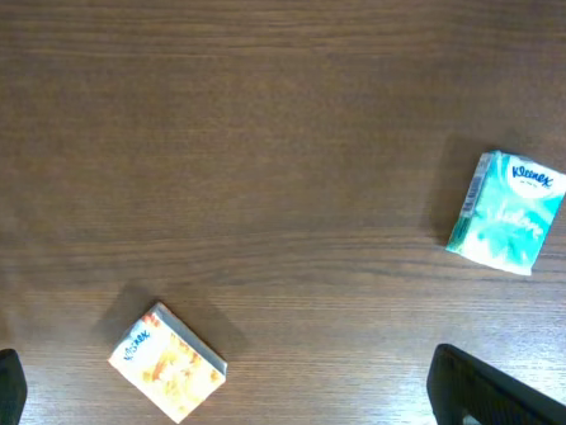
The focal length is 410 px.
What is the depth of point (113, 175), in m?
0.310
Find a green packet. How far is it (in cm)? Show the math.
Position in the image: (517, 190)
Edges: (487, 265), (529, 160)
Span in the image = sqrt((529 - 487)^2 + (265 - 160)^2) = 113 px
Actual span: about 7.6 cm
Distance from the camera = focal length * actual span / span in the image = 410 * 7.6 / 113 = 27.6 cm
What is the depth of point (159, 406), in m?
0.304
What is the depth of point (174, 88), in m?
0.302
